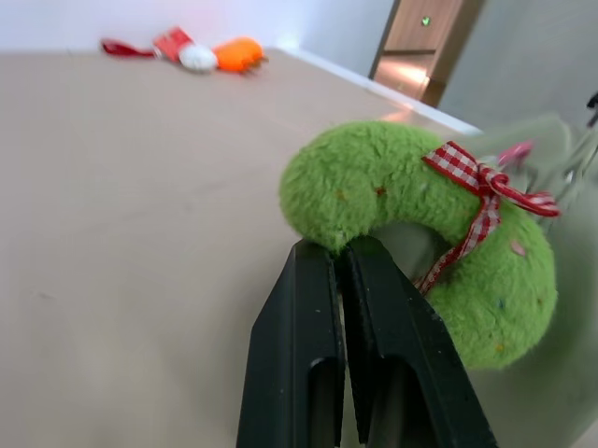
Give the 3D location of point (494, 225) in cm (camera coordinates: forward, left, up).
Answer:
(8.9, -4.7, 0.0)

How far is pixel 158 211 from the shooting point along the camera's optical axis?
11.31 inches

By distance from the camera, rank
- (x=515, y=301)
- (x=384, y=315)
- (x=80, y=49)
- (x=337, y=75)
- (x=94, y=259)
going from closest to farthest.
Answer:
(x=384, y=315), (x=515, y=301), (x=94, y=259), (x=80, y=49), (x=337, y=75)

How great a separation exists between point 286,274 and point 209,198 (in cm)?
25.1

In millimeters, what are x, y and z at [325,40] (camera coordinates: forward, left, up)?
(948, -63, 482)

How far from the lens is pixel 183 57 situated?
1.811 ft

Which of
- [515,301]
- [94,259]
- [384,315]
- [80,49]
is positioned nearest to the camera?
[384,315]

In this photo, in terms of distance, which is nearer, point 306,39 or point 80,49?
point 80,49

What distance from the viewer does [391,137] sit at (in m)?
0.089

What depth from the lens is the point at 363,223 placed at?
8.8cm

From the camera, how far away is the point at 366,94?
725mm

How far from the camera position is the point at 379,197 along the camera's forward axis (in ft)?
0.292

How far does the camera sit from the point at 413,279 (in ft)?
0.332

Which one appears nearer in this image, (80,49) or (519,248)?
(519,248)

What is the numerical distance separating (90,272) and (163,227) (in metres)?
0.062

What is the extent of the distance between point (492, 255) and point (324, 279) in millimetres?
44

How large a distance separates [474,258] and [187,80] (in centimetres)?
54.0

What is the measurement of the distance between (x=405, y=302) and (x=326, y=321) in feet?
0.050

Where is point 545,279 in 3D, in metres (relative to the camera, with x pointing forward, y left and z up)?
(0.087, -0.058, -0.013)

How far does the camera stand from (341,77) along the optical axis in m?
0.773

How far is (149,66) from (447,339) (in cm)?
60.4

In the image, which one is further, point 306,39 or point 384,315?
point 306,39

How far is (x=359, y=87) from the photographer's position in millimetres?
754
